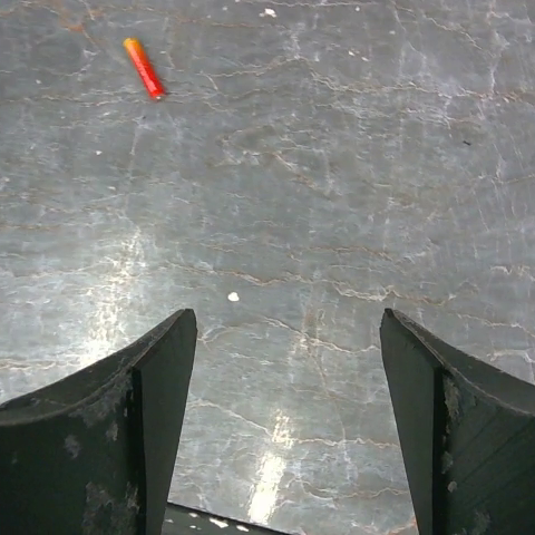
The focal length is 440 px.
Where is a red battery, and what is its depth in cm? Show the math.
Pixel: (144, 67)
Edge pixels: (128, 38), (160, 97)
Size in pixels = sqrt((160 - 128)^2 + (97 - 38)^2) = 67 px
Actual size ≈ 4.5 cm
Depth = focal length * actual size / size in pixels = 440 * 4.5 / 67 = 29.6 cm
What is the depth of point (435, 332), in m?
0.316
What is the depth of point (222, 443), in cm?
30.5
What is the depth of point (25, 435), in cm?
5.4
